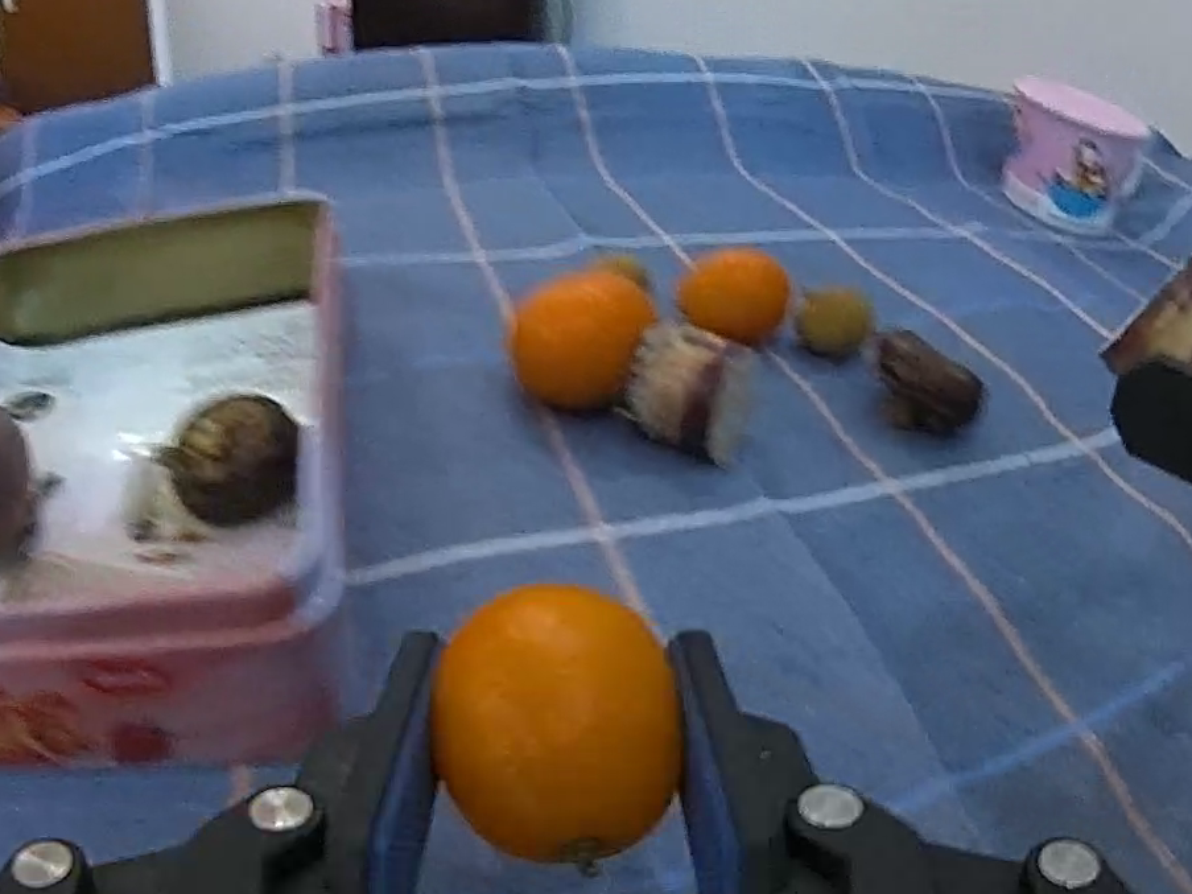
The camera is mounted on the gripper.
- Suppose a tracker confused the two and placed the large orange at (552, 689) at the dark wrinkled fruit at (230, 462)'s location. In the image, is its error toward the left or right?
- Left.
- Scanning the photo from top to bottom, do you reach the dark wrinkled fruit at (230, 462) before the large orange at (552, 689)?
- Yes.
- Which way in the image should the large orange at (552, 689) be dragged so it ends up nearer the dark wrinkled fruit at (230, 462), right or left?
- Left.
